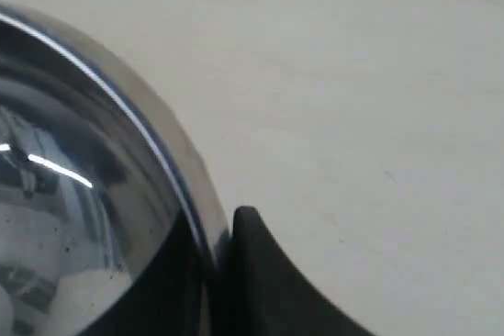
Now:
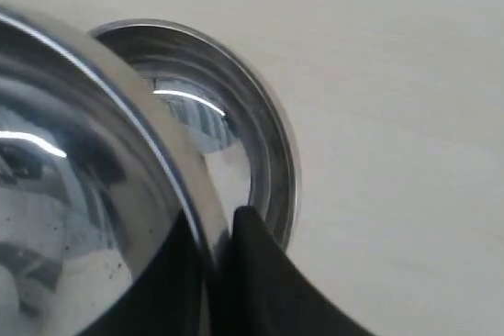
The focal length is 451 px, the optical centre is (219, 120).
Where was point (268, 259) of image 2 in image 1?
on the gripper
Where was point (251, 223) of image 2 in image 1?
on the gripper
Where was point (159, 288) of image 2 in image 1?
on the gripper
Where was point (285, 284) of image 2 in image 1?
on the gripper
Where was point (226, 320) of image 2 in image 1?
on the gripper
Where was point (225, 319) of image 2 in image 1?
on the gripper
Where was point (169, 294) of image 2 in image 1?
on the gripper
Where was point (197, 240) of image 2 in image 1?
on the gripper
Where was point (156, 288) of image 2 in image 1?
on the gripper
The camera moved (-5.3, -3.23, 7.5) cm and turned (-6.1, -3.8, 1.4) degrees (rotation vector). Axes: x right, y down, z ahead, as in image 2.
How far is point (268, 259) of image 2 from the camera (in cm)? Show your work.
Same point in image 1: it moves with the camera, so can't triangulate
Depth ~ 8.9 cm
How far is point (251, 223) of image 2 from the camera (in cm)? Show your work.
Same point in image 1: it moves with the camera, so can't triangulate
Depth ~ 10.5 cm
